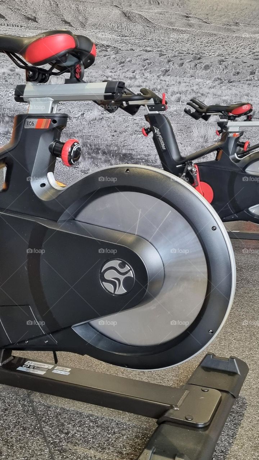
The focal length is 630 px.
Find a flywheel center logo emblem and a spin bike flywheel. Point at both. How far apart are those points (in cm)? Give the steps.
Flywheel center logo emblem: at (117, 277), depth ≈ 145.5 cm
Spin bike flywheel: at (179, 268), depth ≈ 144.3 cm
Difference across the image ≈ 14.3 cm
Depth difference = 145.5 - 144.3 = 1.2 cm
Distance = sqrt(difference across the image^2 + depth difference^2) = sqrt(14.3^2 + 1.2^2) = 14.4 cm
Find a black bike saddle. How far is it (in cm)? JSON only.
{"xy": [231, 108], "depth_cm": 353.1}
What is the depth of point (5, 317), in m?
1.563
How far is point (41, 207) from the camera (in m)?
1.510
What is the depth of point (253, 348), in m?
1.901
